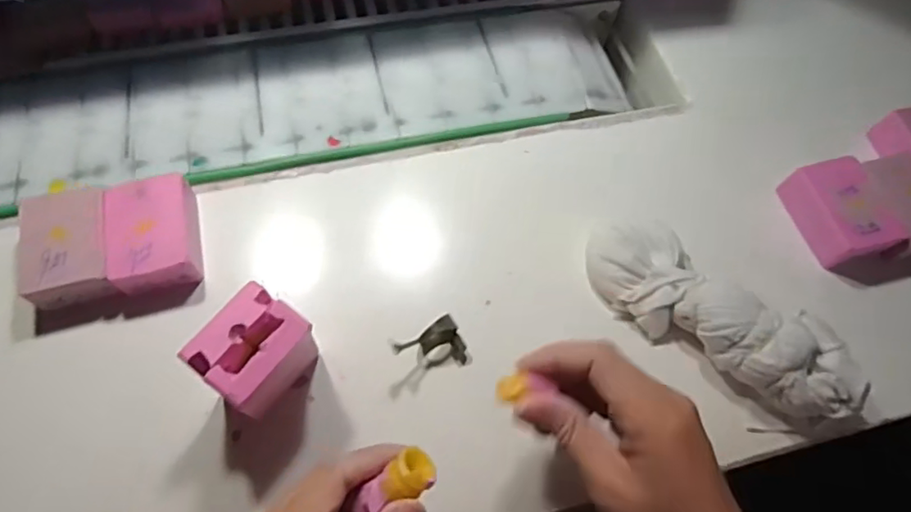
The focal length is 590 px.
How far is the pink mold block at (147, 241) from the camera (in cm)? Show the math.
Edge pixels: (152, 177), (152, 291)
Actual span ≈ 7.4 cm
Apparent span = 291 − 177 = 114 px
Depth = focal length × actual span ÷ apparent span = 590 × 7.4 ÷ 114 = 38.3 cm
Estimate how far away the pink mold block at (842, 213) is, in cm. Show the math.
Edge pixels: (809, 164), (867, 256)
Actual span ≈ 7.8 cm
Apparent span = √((867 − 809)² + (256 − 164)²) = 109 px
Depth = focal length × actual span ÷ apparent span = 590 × 7.8 ÷ 109 = 42.2 cm
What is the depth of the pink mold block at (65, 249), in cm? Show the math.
Edge pixels: (65, 190), (65, 307)
Actual span ≈ 7.4 cm
Apparent span = 307 − 190 = 117 px
Depth = focal length × actual span ÷ apparent span = 590 × 7.4 ÷ 117 = 37.3 cm
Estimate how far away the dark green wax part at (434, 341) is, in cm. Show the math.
Edge pixels: (391, 346), (467, 346)
Actual span ≈ 4.7 cm
Apparent span = 467 − 391 = 76 px
Depth = focal length × actual span ÷ apparent span = 590 × 4.7 ÷ 76 = 36.5 cm
